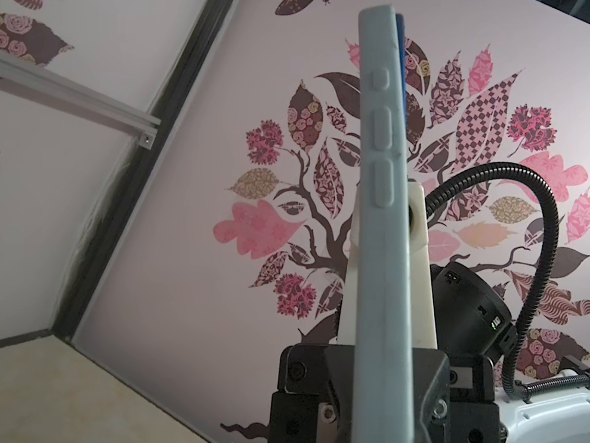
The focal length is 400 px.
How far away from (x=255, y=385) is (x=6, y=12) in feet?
2.16

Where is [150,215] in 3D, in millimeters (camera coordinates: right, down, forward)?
(-287, -11, 905)

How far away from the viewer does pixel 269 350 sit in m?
0.80

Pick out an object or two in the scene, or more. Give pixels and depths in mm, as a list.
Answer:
- phone case (380,315): 70 mm

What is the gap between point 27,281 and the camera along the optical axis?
2.771 feet

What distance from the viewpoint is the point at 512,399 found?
0.31 m

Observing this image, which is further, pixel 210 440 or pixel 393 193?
pixel 210 440

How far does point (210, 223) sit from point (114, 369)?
34.7 centimetres

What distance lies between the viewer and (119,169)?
35.19 inches

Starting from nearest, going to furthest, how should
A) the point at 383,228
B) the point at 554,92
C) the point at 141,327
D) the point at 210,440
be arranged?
the point at 383,228, the point at 554,92, the point at 210,440, the point at 141,327

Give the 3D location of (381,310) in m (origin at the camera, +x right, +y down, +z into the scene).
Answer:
(0.016, 0.015, 0.070)

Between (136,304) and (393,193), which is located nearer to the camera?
(393,193)

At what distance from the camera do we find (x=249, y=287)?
0.82m

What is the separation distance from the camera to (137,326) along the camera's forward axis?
89.9cm

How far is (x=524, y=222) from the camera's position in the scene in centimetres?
65.6

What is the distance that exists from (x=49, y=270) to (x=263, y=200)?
0.42 metres

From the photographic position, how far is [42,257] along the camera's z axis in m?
0.85

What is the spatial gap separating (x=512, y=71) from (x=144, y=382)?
92.3 centimetres
